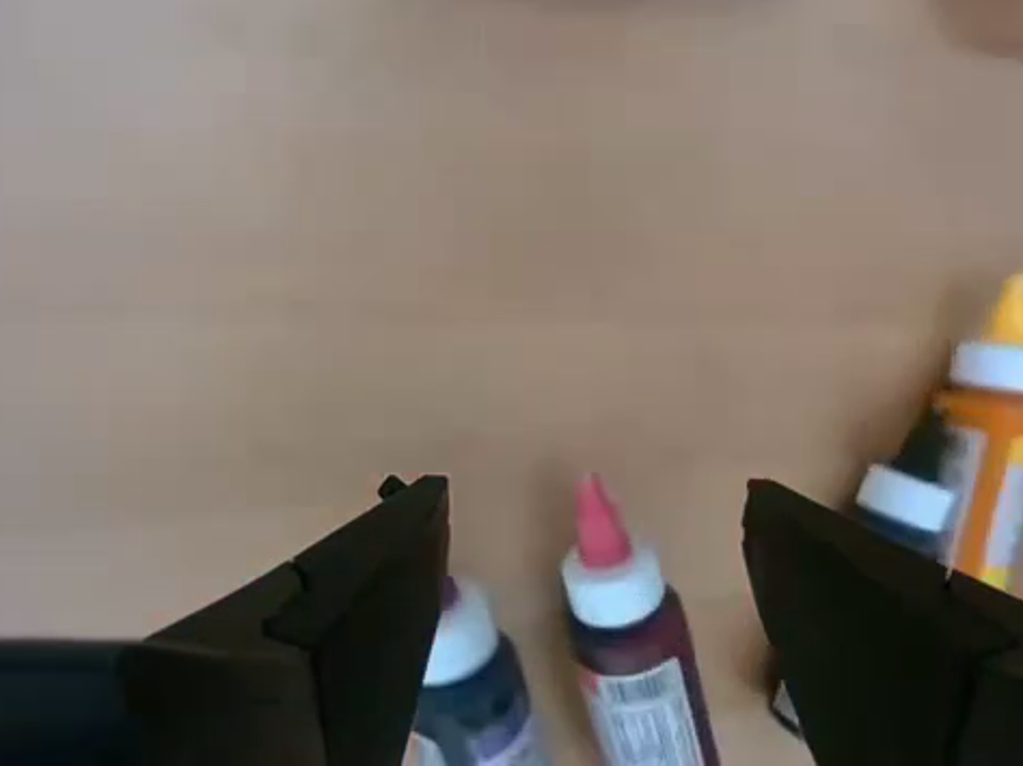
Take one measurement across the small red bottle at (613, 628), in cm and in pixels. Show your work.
Actual span ≈ 3.3 cm
Opposite edges: (572, 638), (682, 613)
Apparent span = sqrt((682 - 572)^2 + (638 - 613)^2) = 113 px
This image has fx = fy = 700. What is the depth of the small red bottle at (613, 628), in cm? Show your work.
Distance from the camera = focal length * actual span / apparent span = 700 * 3.3 / 113 = 20.4 cm
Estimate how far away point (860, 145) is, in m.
0.228
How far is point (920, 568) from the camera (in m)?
0.075
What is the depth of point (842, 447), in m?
0.252
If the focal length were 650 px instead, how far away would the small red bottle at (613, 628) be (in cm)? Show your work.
Distance from the camera = focal length * actual span / apparent span = 650 * 3.3 / 113 = 19.0 cm
